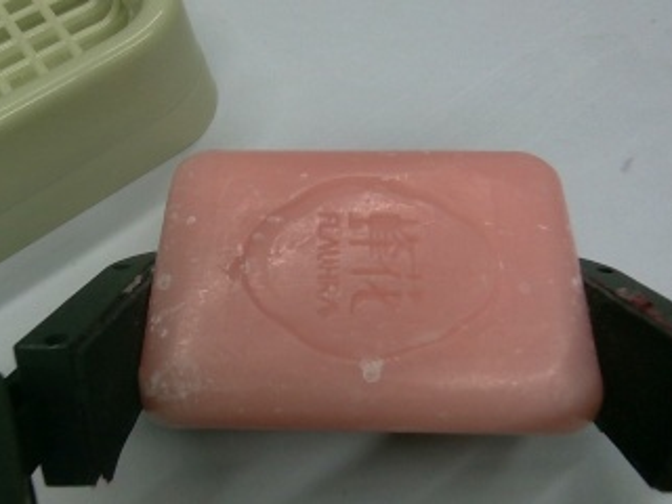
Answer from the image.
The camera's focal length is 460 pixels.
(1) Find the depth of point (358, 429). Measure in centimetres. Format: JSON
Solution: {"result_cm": 6.9}
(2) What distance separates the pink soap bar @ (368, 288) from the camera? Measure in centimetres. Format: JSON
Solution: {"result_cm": 7.3}
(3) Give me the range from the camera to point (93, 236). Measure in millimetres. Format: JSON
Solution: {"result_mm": 111}
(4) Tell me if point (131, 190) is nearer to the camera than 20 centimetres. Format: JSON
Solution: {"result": true}
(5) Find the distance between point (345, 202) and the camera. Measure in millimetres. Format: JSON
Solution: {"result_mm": 79}
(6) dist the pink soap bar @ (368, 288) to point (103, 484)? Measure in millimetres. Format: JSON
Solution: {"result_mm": 68}
